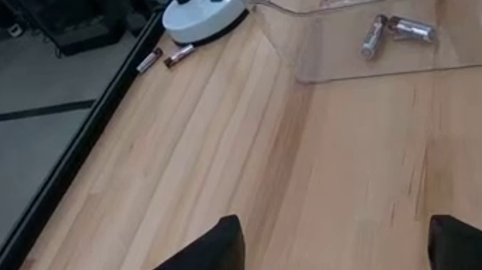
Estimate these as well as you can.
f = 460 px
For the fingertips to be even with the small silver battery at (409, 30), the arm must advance 11 inches.
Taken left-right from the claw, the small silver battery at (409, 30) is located 3 inches right.
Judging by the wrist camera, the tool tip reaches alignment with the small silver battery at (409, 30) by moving up.
